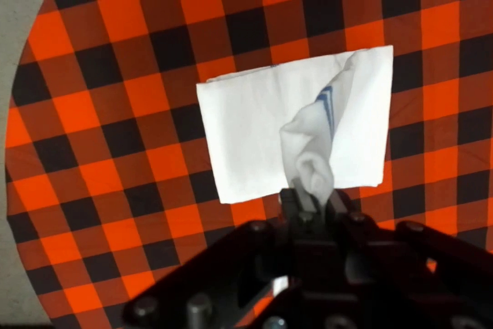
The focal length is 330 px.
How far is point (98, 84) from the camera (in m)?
0.367
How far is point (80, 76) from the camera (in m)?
0.363
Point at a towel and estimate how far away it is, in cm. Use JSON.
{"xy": [299, 129], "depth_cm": 17.1}
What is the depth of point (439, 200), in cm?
42.6
